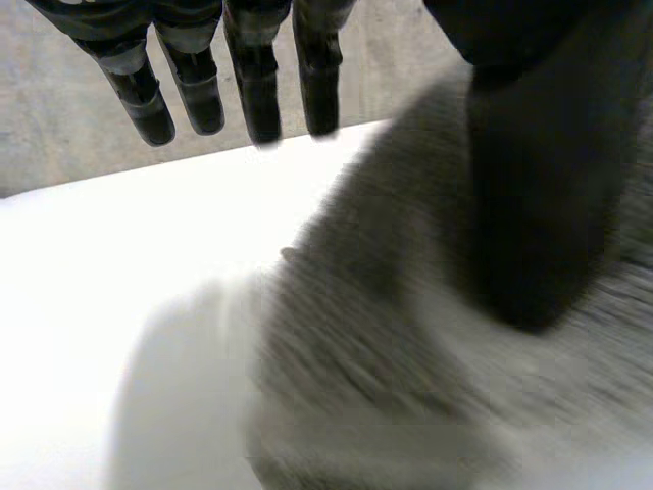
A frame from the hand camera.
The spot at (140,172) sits 57.2 centimetres from the camera.
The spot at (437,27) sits 63.3 centimetres from the camera.
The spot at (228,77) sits 58.0 centimetres from the camera.
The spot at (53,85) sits 52.8 centimetres from the camera.
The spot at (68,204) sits 46.4 centimetres from the camera.
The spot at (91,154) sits 57.4 centimetres from the camera.
